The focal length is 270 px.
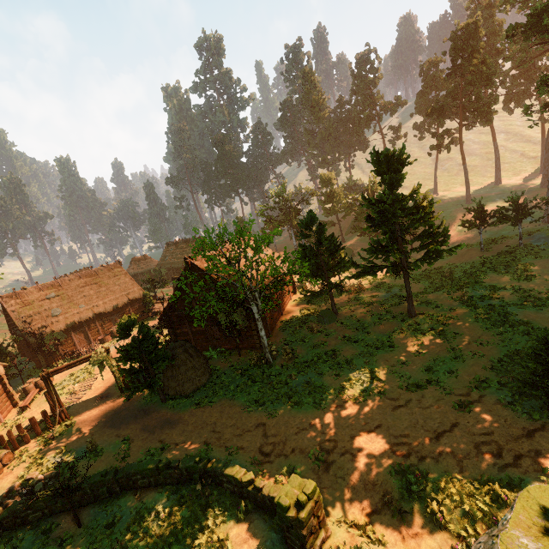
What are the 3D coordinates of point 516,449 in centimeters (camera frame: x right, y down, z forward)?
(859, 622, 973)

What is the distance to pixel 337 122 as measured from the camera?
63.5 m

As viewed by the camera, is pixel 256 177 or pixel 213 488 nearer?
pixel 213 488

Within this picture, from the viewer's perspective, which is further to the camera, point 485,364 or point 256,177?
point 256,177

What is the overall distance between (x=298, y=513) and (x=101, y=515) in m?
9.26

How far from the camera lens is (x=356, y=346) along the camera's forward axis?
1841cm

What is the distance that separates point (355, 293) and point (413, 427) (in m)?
16.8

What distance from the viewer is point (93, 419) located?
57.9 ft

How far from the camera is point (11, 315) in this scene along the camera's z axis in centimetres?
2775

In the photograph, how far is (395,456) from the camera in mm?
10898

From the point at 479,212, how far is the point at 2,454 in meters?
40.7

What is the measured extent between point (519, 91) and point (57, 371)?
239 ft

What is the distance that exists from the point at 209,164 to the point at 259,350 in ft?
230

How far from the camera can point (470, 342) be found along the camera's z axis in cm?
1561

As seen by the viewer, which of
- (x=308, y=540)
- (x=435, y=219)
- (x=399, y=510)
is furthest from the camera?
(x=435, y=219)

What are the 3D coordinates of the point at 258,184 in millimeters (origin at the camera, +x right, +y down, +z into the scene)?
(-4582, -25880, 79250)

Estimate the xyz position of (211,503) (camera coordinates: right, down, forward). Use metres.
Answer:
(-2.49, 9.06, 10.84)

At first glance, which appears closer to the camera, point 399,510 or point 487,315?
point 399,510

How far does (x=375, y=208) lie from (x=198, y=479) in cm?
1659

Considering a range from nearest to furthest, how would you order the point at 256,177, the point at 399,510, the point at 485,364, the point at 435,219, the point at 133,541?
the point at 399,510 < the point at 133,541 < the point at 485,364 < the point at 435,219 < the point at 256,177

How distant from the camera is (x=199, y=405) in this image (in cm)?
1686

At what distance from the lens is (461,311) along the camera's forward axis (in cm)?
1833

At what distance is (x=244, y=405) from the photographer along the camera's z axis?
52.1ft
